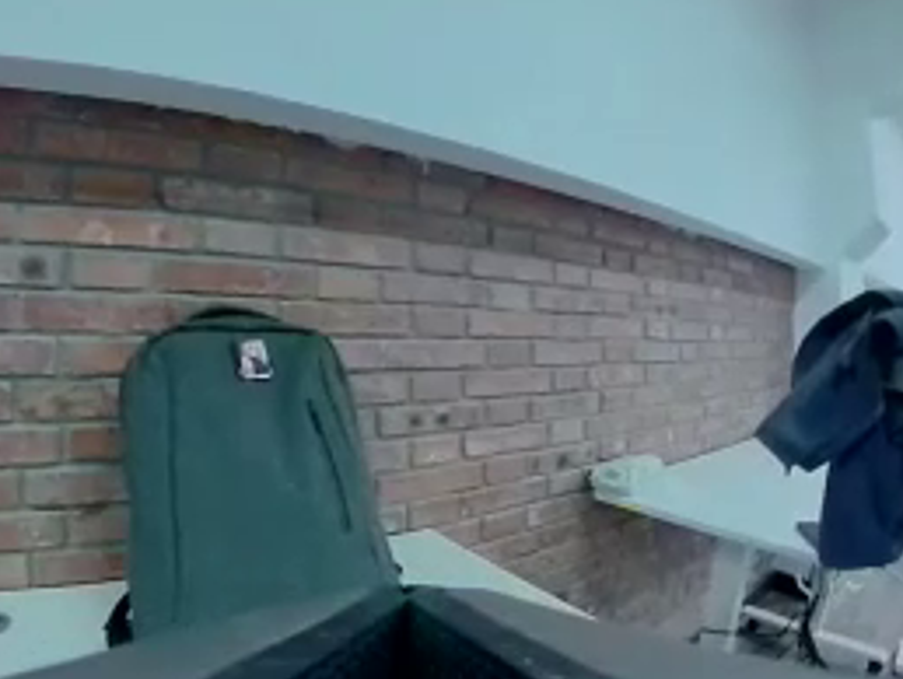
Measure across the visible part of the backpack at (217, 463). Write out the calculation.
Actual size ≈ 26.7 cm
Edges: (128, 482), (357, 435)
Size in the image = √((357 - 128)² + (482 - 435)²) = 234 px
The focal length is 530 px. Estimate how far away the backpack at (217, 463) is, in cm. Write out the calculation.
Distance from the camera = focal length · actual size / size in the image = 530 · 26.7 / 234 = 60.5 cm
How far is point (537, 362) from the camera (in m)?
1.066
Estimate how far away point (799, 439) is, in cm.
31.7
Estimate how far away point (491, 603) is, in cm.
9.8
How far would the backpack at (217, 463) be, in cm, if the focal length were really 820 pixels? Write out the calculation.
Distance from the camera = focal length · actual size / size in the image = 820 · 26.7 / 234 = 93.6 cm
